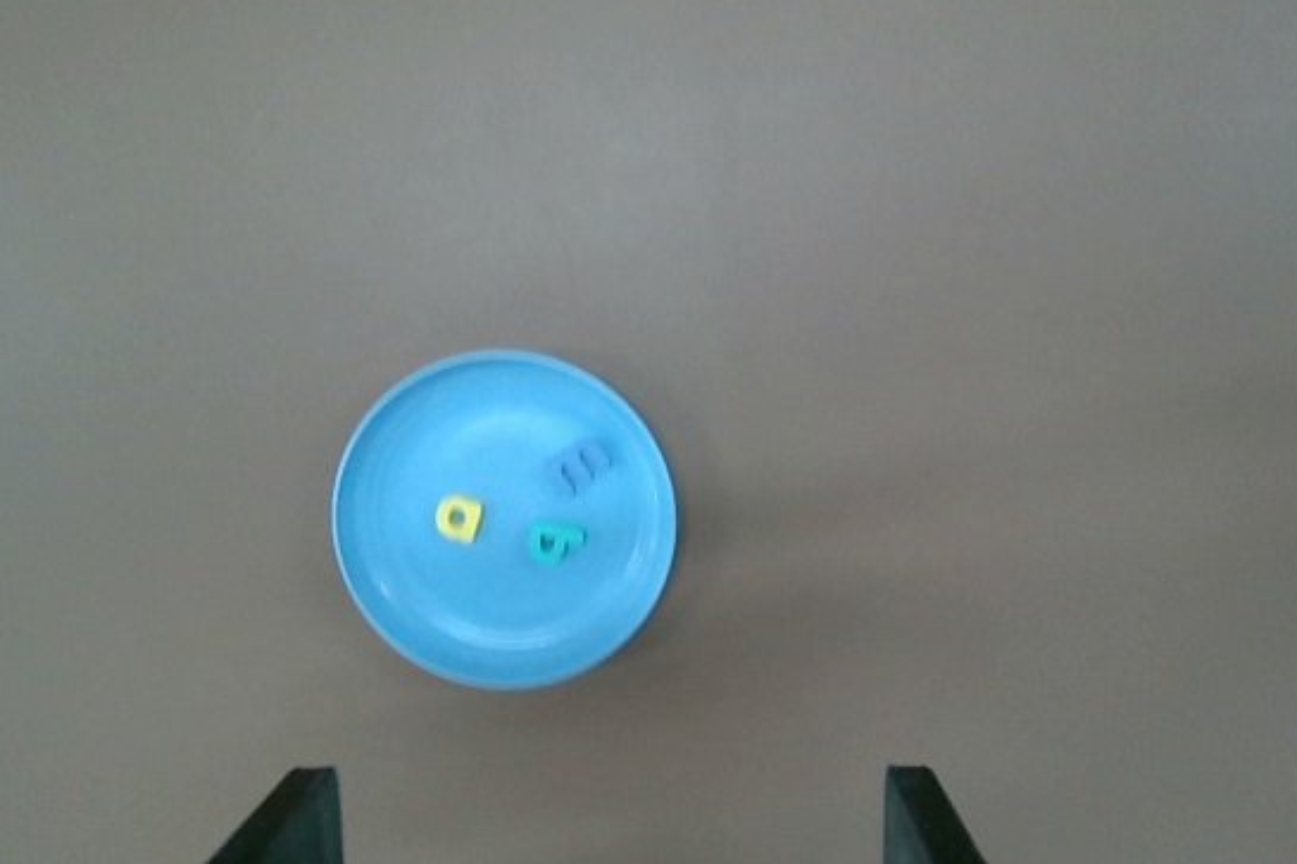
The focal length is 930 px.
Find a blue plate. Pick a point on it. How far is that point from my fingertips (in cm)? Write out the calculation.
Where the fingertips would meet: pixel (615, 787), depth ≈ 16.4 cm
Blue plate: pixel (510, 605), depth ≈ 56.0 cm
Ahead = object depth − fingertip depth = 56.0 − 16.4 = 39.6 cm
Right of the fingertips ≈ -8.9 cm
Down from the fingertips ≈ 3.9 cm
Straight-line distance = √(ahead² + right² + down²) = √(39.6² + (-8.9)² + 3.9²) = 40.8 cm
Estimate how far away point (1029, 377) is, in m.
0.555
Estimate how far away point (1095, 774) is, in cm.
59.4
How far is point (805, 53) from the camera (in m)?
0.525
